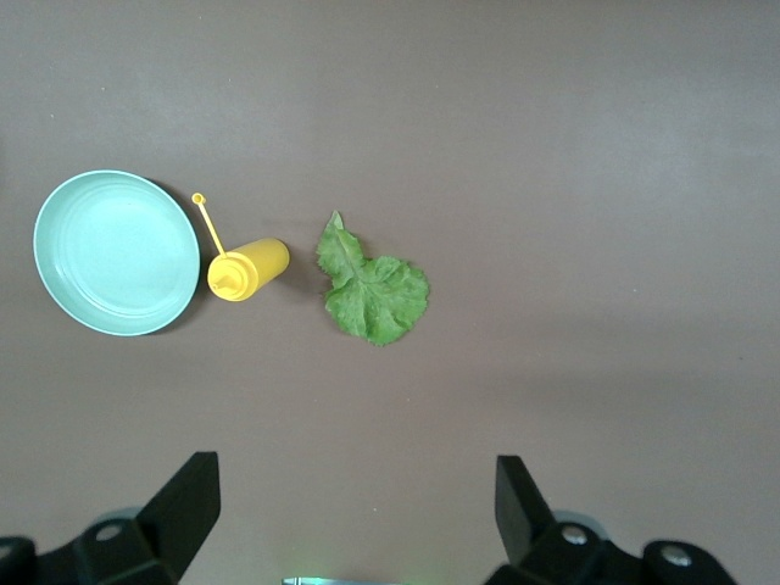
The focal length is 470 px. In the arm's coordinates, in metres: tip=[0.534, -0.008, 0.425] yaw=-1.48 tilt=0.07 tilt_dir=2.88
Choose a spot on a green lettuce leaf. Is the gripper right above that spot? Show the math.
Green lettuce leaf: pixel (378, 297)
Going straight down, the gripper lands at: (389, 283)
Gap right in the picture ≈ -0.013 m
Gap up in the picture ≈ -0.019 m
Picture right, in the arm's axes = (cos(yaw), sin(yaw)) = (cos(-1.48), sin(-1.48)) = (0.091, -0.996)
Picture up, in the arm's axes = (-sin(yaw), cos(yaw)) = (0.996, 0.091)
Move = gap right * picture right + gap up * picture up = -0.013 * (0.091, -0.996) + (-0.019) * (0.996, 0.091) = (-0.020, 0.011) m
Target = tip + move = (0.534, -0.008) + (-0.020, 0.011) = (0.514, 0.003) m
Distance to move = sqrt((-0.020)^2 + 0.011^2) = 0.023 m
Lined up (within 0.02 m)? 0.023 >= 0.02, so no
